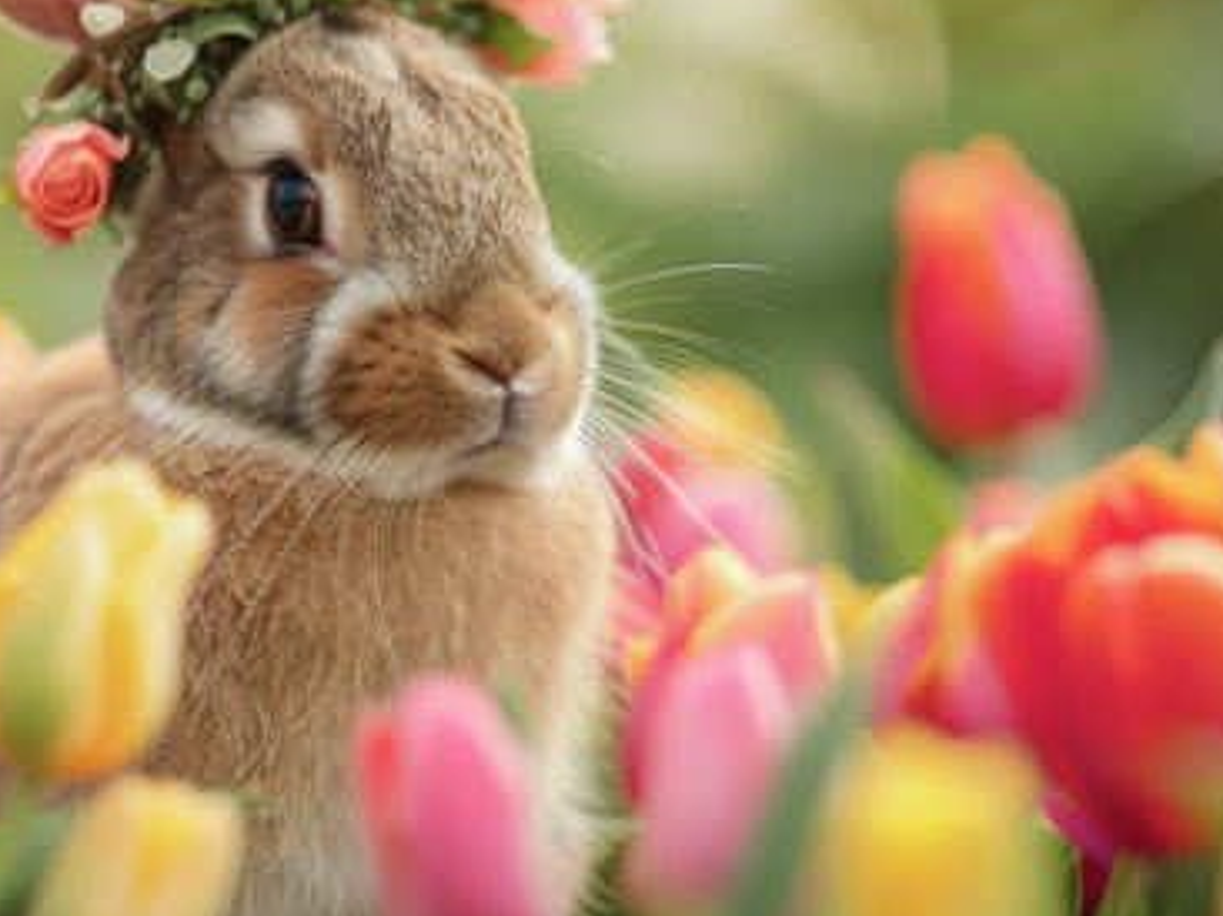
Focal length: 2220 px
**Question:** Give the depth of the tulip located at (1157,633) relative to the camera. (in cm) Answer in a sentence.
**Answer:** The image puts the tulip located at (1157,633) at a depth of 34.2cm.

